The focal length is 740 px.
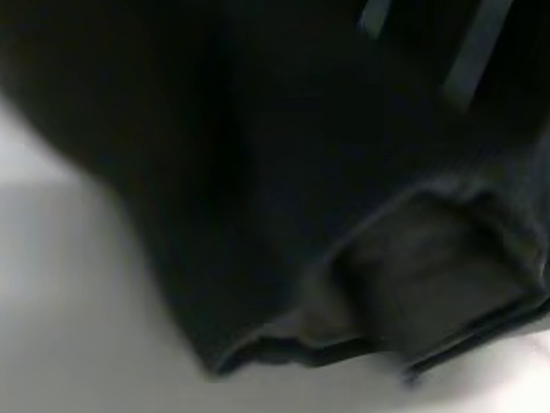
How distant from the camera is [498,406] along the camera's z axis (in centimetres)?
16.0

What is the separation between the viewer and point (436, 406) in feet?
0.491

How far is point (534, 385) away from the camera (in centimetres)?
17.2

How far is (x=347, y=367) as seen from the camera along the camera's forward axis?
0.469 ft

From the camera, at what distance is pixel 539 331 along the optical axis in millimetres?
189

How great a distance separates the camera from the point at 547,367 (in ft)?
0.590
